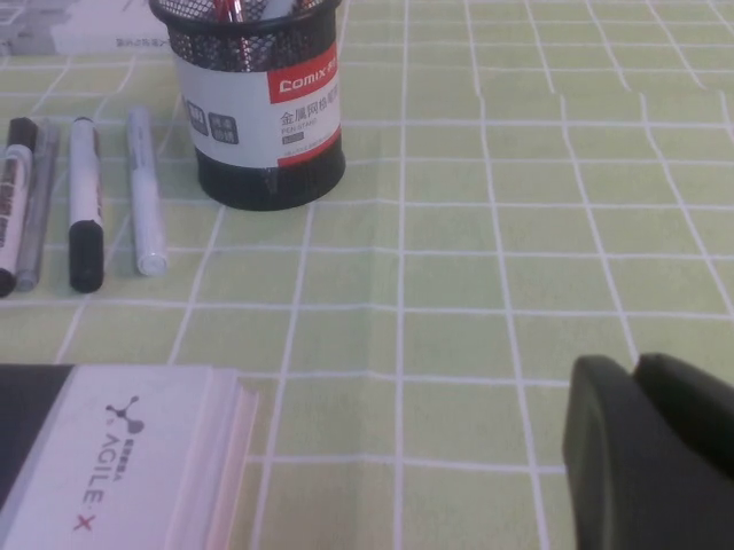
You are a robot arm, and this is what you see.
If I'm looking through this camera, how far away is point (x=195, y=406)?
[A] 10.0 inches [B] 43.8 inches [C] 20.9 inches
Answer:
A
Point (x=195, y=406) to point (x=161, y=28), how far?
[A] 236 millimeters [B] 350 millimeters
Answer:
B
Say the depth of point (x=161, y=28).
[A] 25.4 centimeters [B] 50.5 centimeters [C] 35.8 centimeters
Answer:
B
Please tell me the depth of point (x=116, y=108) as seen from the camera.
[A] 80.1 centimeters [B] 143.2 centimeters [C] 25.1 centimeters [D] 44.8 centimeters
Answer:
D
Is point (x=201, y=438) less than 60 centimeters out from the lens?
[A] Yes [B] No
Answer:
A
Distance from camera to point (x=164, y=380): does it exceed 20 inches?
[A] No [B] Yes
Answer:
A
